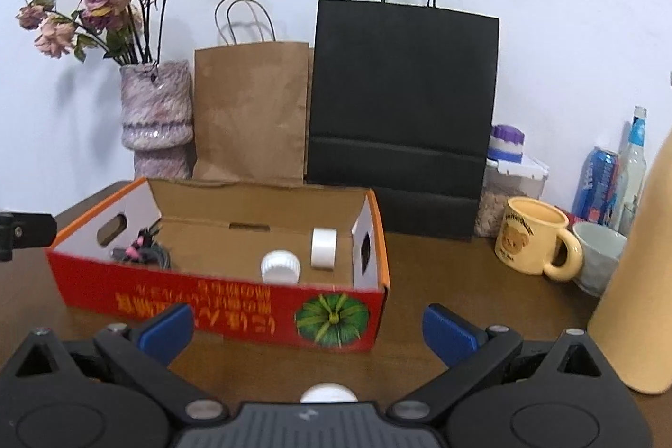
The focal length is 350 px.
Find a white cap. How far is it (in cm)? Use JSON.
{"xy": [280, 266], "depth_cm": 34.5}
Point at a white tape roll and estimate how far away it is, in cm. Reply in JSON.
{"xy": [325, 239], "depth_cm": 39.3}
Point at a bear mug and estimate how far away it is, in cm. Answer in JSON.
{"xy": [533, 228], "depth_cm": 38.9}
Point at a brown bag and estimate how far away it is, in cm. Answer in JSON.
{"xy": [249, 95], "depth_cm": 53.3}
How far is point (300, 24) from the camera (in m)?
0.527
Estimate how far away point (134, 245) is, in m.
0.367
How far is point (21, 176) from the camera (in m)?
0.813
